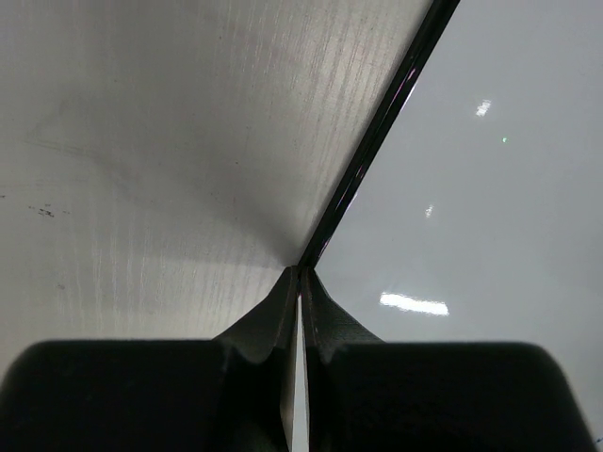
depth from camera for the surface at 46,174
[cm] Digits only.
12

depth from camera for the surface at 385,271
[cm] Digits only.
16

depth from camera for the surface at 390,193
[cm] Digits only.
14

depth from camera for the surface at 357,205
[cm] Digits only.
14

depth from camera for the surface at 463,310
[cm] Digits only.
19

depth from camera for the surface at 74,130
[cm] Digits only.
11

